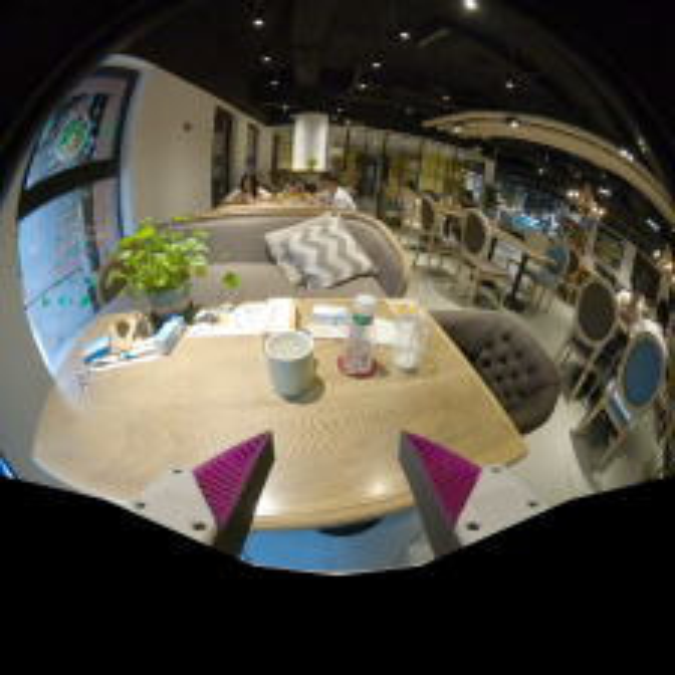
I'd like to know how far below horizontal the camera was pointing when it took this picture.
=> 37 degrees.
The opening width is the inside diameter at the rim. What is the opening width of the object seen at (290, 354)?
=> 0.077m.
